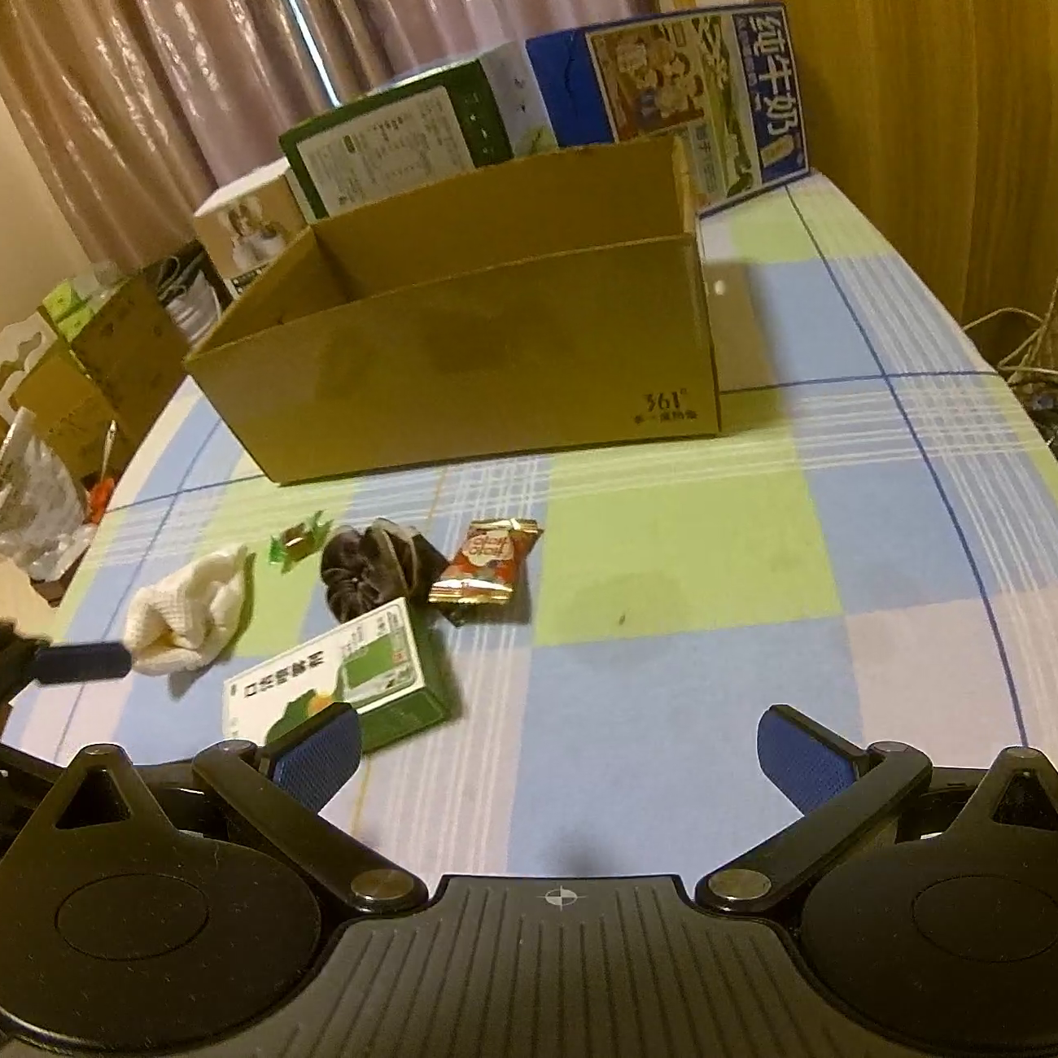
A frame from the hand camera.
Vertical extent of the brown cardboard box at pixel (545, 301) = 128mm
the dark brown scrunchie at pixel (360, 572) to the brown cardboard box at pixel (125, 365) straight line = 1238mm
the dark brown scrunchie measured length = 68mm
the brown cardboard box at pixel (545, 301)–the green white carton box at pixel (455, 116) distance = 290mm
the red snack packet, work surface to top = 22mm
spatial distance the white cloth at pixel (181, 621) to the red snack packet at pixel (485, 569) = 193mm
